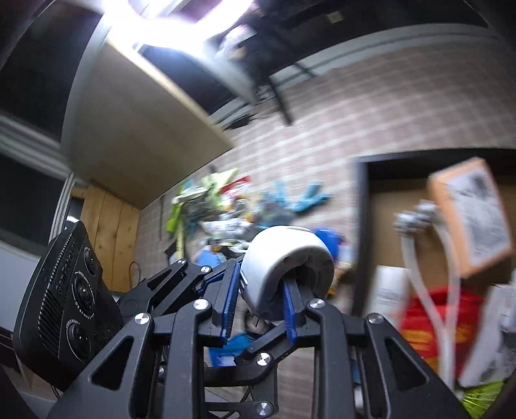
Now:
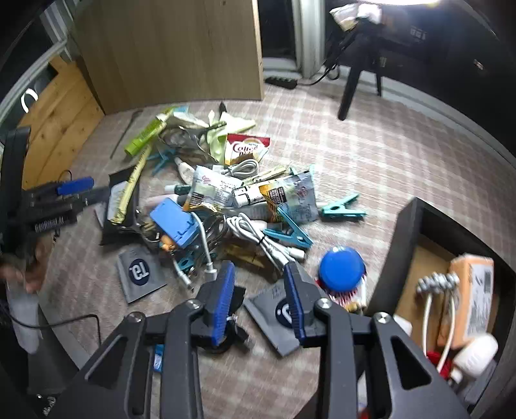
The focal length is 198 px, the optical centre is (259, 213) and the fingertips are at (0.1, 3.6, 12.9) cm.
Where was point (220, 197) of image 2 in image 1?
[229, 235]
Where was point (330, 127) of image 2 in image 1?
[284, 138]
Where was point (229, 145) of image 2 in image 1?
[225, 196]
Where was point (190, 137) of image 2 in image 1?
[199, 204]
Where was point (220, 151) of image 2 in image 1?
[220, 204]
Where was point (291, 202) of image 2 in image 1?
[265, 218]
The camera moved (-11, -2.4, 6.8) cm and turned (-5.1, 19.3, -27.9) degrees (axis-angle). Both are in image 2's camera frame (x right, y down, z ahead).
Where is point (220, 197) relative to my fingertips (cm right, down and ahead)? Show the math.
Match in image 1: (229, 235)
Lens distortion: small
Corrected for the turn = (229, 235) rotated by (5.1, -19.3, 27.9) degrees = (154, 183)
Shift in x = 154 − 220 = -66 px
Pixels from centre = 154 − 259 = -105 px
Depth = (focal length × move right − pixels from centre × move ahead) / shift = (198 × (-11) − (-105) × 6.8) / (-66) = (-2178 − (-714)) / (-66) = -1464 / (-66) = 22.2 cm
Right of the camera = (x − centre x) × depth / focal length = (220 − 259) × 22.2 / 198 = -4.4 cm
Down from the camera = (y − centre y) × depth / focal length = (197 − 213) × 22.2 / 198 = -1.8 cm
Offset = (right, down, depth) − fingertips = (-4.4, -1.8, 22.2) − (0.1, 3.6, 12.9) = (-4.5, -5.4, 9.3) cm
Between the fingers? no
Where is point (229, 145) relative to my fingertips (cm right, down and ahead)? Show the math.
Match in image 1: (225, 196)
Lens distortion: small
Corrected for the turn = (225, 196) rotated by (5.1, -19.3, 27.9) degrees = (170, 142)
Shift in x = 170 − 229 = -59 px
Pixels from centre = 170 − 259 = -89 px
Depth = (focal length × move right − pixels from centre × move ahead) / shift = (198 × (-11) − (-89) × 6.8) / (-59) = (-2178 − (-605.2)) / (-59) = -1572.8 / (-59) = 26.7 cm
Right of the camera ≈ -4.3 cm
Down from the camera ≈ -9.7 cm
Offset = (right, down, depth) − fingertips = (-4.3, -9.7, 26.7) − (0.1, 3.6, 12.9) = (-4.4, -13.3, 13.8) cm
Between the fingers? no
